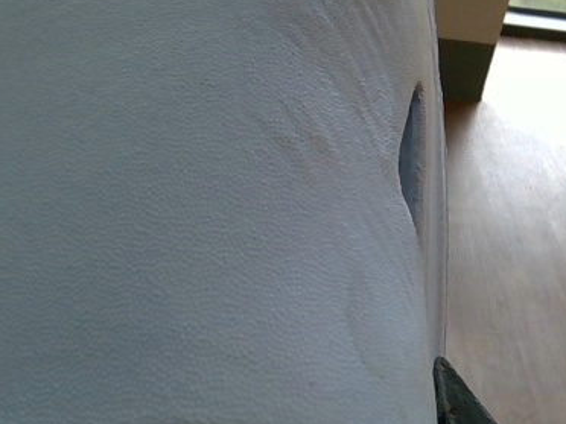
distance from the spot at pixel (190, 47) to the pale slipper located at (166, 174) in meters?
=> About 0.018 meters.
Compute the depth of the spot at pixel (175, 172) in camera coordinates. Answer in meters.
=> About 0.075 meters.
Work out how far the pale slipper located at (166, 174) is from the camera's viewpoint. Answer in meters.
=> About 0.075 meters.
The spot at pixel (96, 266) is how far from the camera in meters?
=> About 0.073 meters.
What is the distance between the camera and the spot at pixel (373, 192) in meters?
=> About 0.078 meters.
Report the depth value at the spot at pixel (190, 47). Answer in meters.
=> About 0.081 meters.
